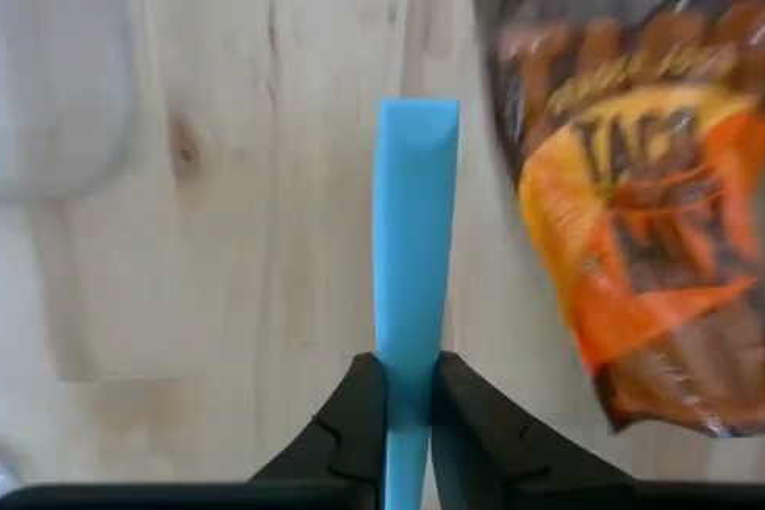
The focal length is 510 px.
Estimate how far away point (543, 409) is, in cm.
15.9
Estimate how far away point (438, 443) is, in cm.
8.7
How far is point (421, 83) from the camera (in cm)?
14.1
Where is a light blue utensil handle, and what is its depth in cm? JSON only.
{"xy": [416, 122], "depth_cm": 9.0}
